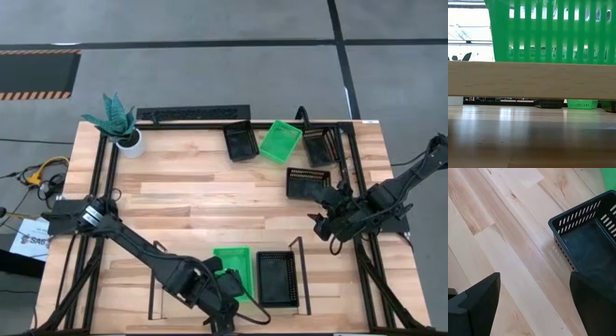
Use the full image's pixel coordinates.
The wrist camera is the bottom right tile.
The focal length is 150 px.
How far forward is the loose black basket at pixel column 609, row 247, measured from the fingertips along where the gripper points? about 137 mm
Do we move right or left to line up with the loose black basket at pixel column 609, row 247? right
